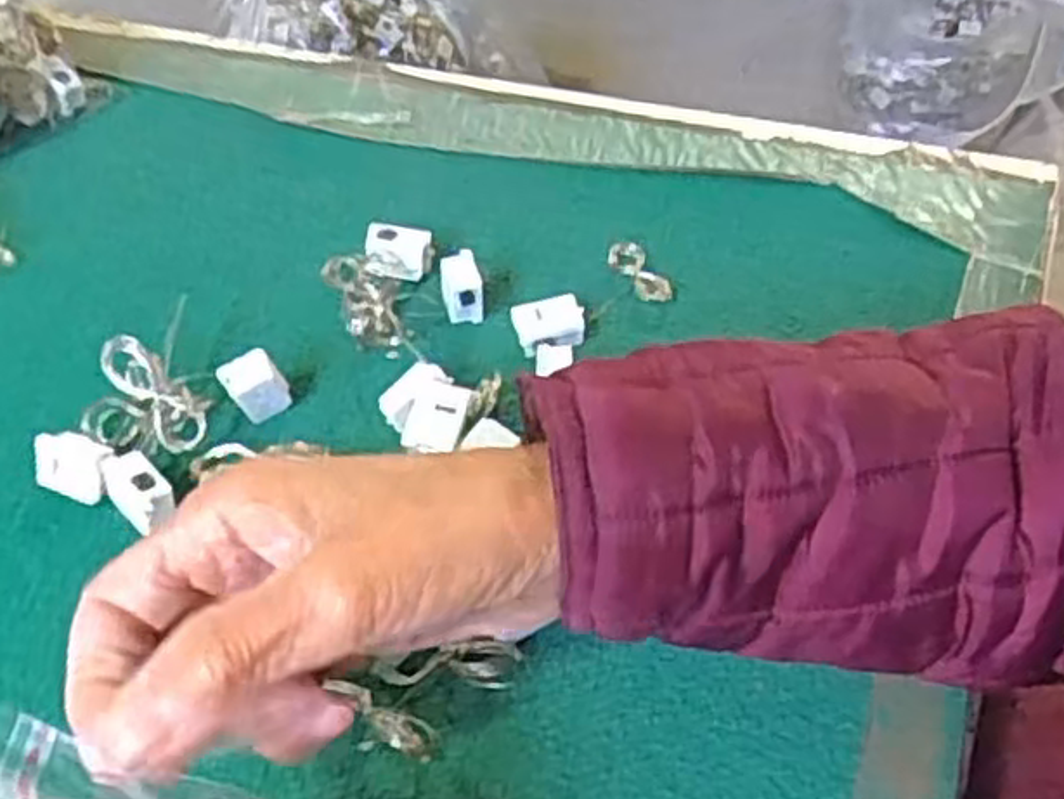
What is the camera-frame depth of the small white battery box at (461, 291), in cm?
45.5
